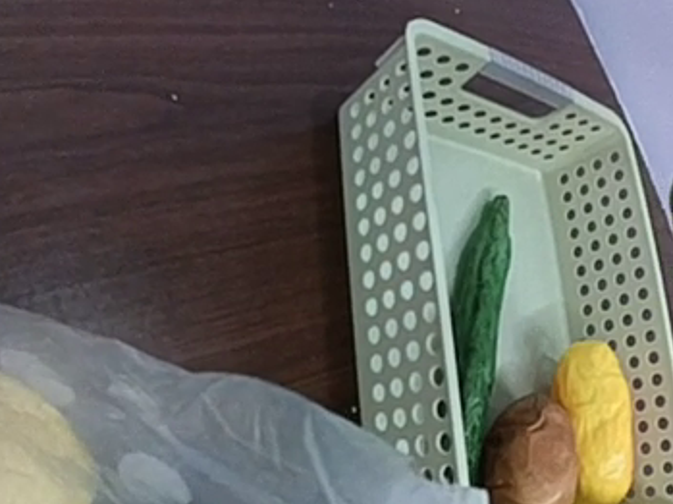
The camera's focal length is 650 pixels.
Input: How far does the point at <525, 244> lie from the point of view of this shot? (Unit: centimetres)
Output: 45.5
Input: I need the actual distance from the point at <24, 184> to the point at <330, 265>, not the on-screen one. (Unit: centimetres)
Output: 16.7
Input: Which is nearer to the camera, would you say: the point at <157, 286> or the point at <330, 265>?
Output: point at <157, 286>
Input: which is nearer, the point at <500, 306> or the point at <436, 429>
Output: point at <436, 429>
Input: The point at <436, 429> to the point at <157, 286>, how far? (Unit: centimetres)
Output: 14.4
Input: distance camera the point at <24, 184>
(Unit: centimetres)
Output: 27.6
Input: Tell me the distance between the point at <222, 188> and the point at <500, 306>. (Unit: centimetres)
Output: 17.8
